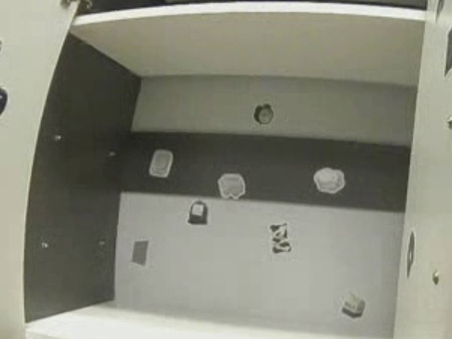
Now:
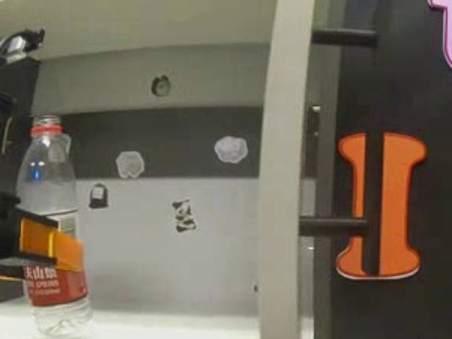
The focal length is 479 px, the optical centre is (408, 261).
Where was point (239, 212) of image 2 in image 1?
[333, 238]
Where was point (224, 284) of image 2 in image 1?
[315, 303]
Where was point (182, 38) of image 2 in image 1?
[288, 70]
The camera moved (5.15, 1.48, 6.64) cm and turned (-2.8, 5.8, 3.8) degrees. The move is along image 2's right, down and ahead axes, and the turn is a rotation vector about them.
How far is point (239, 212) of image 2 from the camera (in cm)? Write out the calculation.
Match in image 1: (333, 238)
Lens distortion: too large to triangulate
Estimated depth ≈ 66.4 cm
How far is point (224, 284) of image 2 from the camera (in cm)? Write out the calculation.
Match in image 1: (315, 303)
Lens distortion: too large to triangulate
Estimated depth ≈ 66.8 cm
